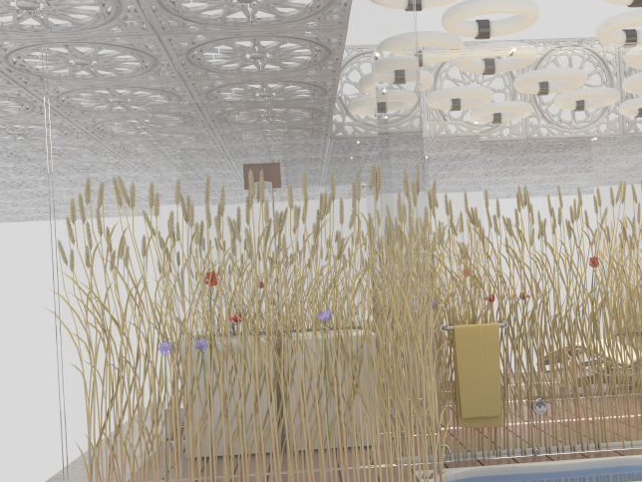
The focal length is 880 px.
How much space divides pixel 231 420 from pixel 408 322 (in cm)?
97

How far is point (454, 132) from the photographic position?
18.4 ft

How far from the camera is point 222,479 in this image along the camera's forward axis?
4.22 m

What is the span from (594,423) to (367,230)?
2291 mm

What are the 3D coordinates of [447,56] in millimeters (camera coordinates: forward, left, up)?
(5621, -801, 1168)

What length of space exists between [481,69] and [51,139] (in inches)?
107

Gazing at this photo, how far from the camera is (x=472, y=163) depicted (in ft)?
18.3

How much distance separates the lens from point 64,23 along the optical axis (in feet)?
14.2

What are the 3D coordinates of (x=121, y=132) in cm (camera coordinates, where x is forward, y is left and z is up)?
(430, 95, 52)

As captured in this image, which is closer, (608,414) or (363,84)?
(363,84)

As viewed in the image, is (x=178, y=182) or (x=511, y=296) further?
(x=511, y=296)

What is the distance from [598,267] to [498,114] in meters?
1.17

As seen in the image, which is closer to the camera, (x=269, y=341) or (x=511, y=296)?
(x=269, y=341)

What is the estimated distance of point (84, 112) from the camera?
430 cm

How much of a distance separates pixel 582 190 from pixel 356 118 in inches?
78.0

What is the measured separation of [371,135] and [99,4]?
4.71 feet

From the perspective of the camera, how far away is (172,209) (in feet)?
14.1

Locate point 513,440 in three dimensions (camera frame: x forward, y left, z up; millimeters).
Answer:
(5496, -1221, -1262)

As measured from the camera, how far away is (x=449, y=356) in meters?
5.52

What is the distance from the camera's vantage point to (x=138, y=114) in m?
4.31

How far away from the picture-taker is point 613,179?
5.60 meters
